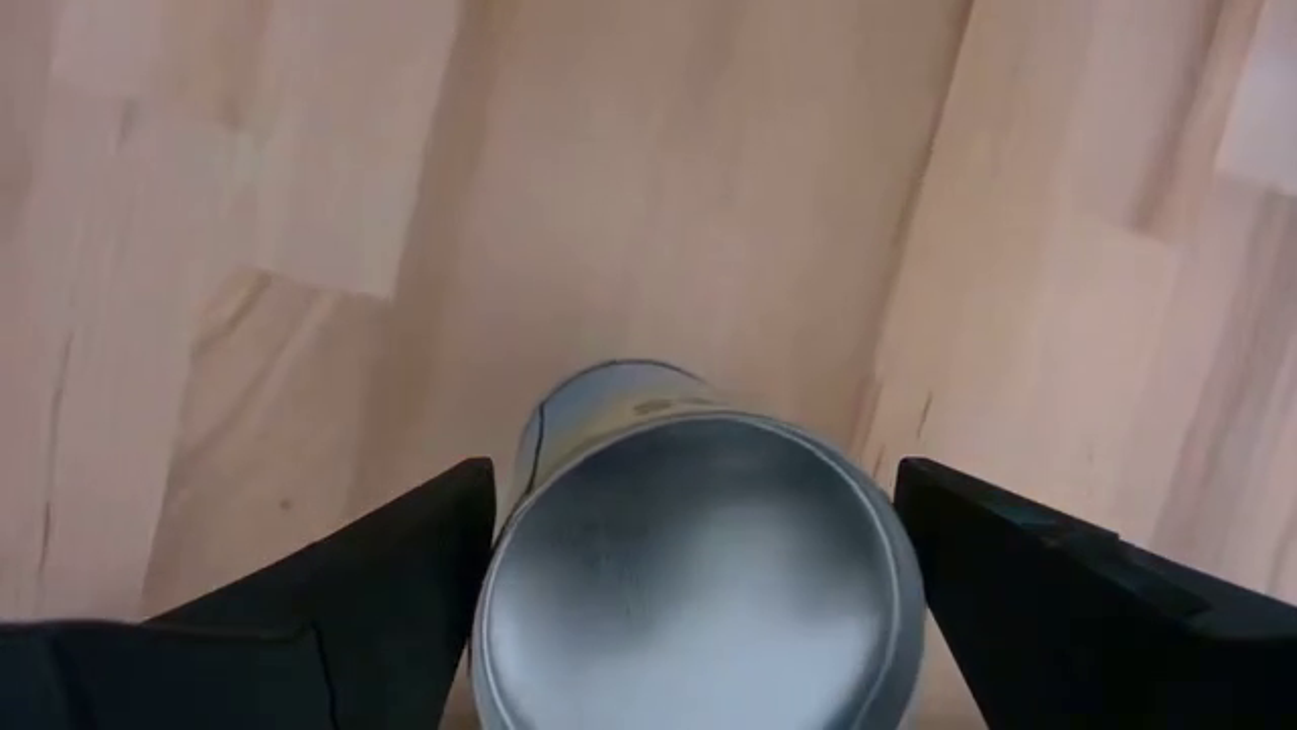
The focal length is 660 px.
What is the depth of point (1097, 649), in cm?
6.7
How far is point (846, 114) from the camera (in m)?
0.193
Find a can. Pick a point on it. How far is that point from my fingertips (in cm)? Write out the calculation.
Where the fingertips would meet: pixel (707, 481), depth ≈ 10.9 cm
Can: pixel (700, 601), depth ≈ 10.0 cm
Forward = object depth − fingertip depth = 10.0 − 10.9 = -0.9 cm
Right of the fingertips ≈ -0.2 cm
Down from the fingertips ≈ 1.7 cm
Distance = √(forward² + right² + down²) = √((-0.9)² + (-0.2)² + 1.7²) = 1.9 cm
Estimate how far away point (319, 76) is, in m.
0.173
